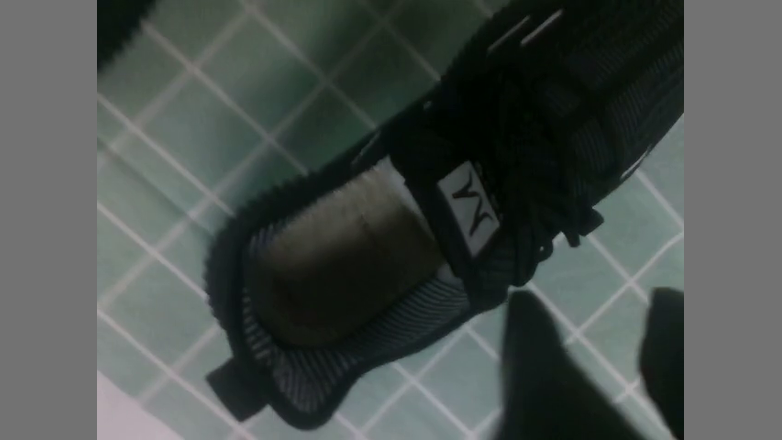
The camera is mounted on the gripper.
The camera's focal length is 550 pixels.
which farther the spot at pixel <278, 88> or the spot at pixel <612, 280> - the spot at pixel <612, 280>
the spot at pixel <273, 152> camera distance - 10.1 inches
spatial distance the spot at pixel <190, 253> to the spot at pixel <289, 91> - 3.4 inches
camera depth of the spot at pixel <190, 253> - 10.1 inches
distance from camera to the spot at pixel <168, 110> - 9.7 inches
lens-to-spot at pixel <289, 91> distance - 10.0 inches
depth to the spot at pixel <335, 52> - 10.1 inches
